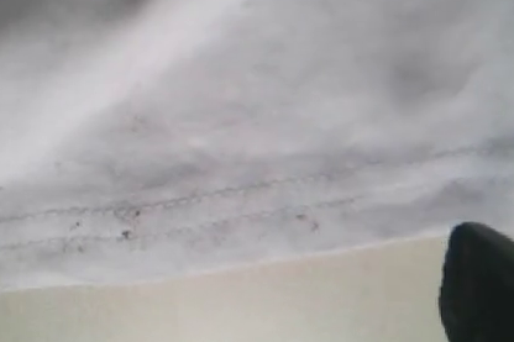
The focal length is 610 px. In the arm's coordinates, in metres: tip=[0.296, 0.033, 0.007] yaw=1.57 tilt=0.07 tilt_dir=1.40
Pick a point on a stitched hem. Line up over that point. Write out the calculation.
Stitched hem: pixel (241, 195)
Going straight down, the gripper lands at: (189, 185)
Offset right in the picture ≈ 0.013 m
Offset up in the picture ≈ -0.003 m
Picture right, in the arm's axes = (cos(yaw), sin(yaw)) = (cos(1.57), sin(1.57)) = (0.001, 1.000)
Picture up, in the arm's axes = (-sin(yaw), cos(yaw)) = (-1.000, 0.001)
Move = offset right * picture right + offset up * picture up = 0.013 * (0.001, 1.000) + (-0.003) * (-1.000, 0.001) = (0.003, 0.013) m
Goal = tip + move = (0.296, 0.033) + (0.003, 0.013) = (0.299, 0.046) m
Distance to move = sqrt(0.003^2 + 0.013^2) = 0.013 m
Lined up already (within 0.02 m)? 0.013 < 0.02, so yes
